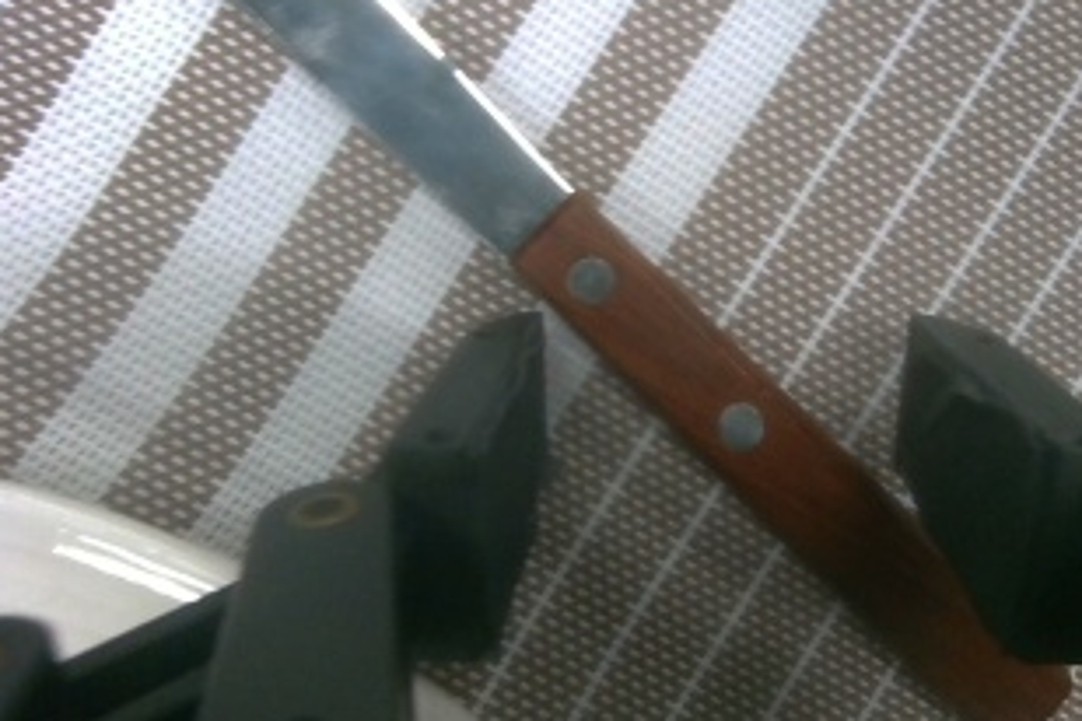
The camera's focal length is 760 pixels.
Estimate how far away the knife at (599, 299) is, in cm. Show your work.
Real size ≈ 1.4 cm
Opposite edges: (572, 327), (643, 255)
Size in pixels = √((643 - 572)² + (327 - 255)²) = 101 px
Depth = focal length · real size / size in pixels = 760 · 1.4 / 101 = 10.5 cm
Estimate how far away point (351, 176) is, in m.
0.110
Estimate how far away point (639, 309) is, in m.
0.103
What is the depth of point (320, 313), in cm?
11.1
